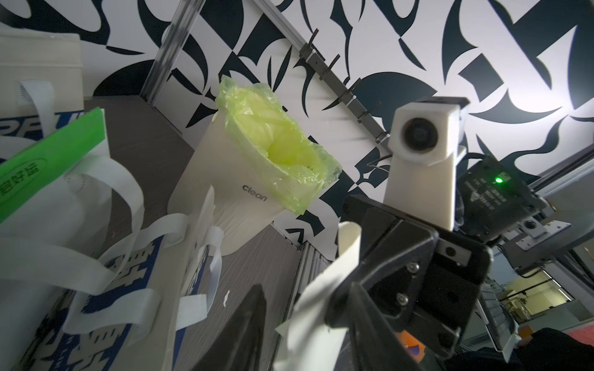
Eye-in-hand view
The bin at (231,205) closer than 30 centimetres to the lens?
No.
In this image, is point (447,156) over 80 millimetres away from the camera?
Yes.
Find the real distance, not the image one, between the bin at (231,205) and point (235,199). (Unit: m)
Roughly 0.018 metres.
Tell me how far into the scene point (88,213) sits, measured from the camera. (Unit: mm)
230 millimetres from the camera.
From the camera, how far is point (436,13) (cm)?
That's 49.6 centimetres.
